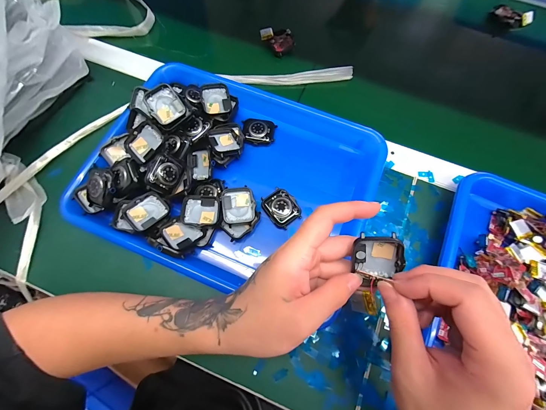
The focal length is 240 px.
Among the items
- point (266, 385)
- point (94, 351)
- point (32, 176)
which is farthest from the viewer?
point (32, 176)

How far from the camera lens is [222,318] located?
18.0 cm

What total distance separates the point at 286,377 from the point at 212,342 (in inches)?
4.88

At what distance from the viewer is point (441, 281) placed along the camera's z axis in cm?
15.1

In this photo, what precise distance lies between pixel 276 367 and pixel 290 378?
0.018 meters

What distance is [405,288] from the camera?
16.5 centimetres

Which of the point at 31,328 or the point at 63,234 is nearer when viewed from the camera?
the point at 31,328

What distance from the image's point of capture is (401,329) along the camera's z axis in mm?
168

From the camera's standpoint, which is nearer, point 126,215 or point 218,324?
point 218,324

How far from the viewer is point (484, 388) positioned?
129 mm

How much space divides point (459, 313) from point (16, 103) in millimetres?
490

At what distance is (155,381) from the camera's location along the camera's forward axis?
16.03 inches

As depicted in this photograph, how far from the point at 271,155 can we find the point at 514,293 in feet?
0.986

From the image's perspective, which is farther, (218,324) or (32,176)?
(32,176)

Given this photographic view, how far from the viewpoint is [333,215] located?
17.9cm

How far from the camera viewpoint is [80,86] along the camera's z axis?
0.351 metres

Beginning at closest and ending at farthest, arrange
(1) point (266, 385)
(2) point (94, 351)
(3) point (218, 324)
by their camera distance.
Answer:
1. (3) point (218, 324)
2. (2) point (94, 351)
3. (1) point (266, 385)

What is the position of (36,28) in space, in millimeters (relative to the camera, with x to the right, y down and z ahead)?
(-281, -209, 289)

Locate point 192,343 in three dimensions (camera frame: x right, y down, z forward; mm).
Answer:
(-60, 103, 181)

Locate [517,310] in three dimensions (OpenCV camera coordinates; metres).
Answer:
(0.241, 0.104, 0.240)

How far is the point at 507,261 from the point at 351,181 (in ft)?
0.576

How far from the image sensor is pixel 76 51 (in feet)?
1.061

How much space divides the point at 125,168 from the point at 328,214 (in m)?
0.230
